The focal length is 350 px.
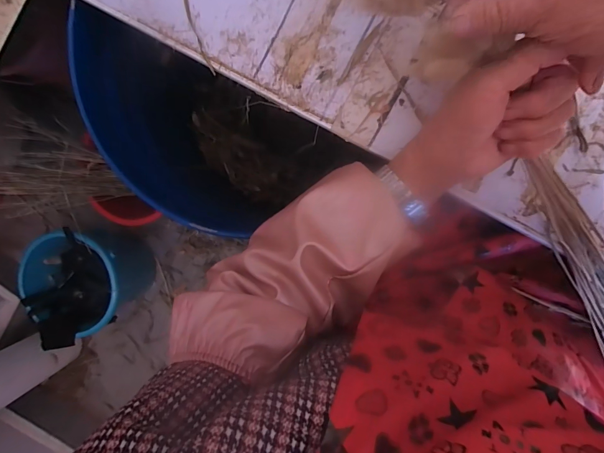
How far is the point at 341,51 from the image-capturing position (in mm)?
317

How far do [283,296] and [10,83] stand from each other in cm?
74.8

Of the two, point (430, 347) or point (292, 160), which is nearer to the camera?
point (430, 347)

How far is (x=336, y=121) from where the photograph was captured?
323mm

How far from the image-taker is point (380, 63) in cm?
31.3

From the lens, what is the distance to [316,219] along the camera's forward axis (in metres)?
0.280

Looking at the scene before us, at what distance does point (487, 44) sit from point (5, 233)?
125.1cm

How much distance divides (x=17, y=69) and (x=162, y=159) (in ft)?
1.328

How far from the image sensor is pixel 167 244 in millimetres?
893

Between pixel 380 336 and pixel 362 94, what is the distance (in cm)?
21.1

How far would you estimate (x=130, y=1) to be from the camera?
339 millimetres

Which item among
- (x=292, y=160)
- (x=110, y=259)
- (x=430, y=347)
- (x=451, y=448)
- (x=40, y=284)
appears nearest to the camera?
(x=451, y=448)

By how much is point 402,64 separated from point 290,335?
0.247 m

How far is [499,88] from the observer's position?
0.231 meters

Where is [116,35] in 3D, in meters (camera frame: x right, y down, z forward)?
(-0.232, -0.239, 0.441)

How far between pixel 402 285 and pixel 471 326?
0.069m

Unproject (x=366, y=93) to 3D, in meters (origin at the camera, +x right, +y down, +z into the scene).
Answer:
(0.058, -0.119, 0.318)

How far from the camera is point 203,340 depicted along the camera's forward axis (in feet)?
0.815

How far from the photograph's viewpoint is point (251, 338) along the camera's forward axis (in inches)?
9.61

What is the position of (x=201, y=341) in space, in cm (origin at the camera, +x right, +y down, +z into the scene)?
(-7.1, 8.2, 24.8)

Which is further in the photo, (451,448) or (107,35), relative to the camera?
(107,35)

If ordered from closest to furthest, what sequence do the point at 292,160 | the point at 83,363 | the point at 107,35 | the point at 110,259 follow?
the point at 107,35
the point at 292,160
the point at 110,259
the point at 83,363

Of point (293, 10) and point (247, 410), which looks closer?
point (247, 410)
